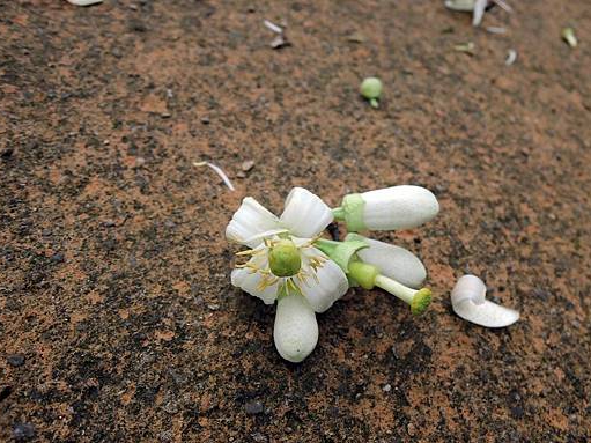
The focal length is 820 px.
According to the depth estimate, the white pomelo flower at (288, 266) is 19.2 centimetres from the camera.
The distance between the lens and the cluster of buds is 20.0 centimetres.
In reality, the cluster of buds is 3.9 centimetres wide.
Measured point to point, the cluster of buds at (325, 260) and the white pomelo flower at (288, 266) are 1.2 centimetres apart.
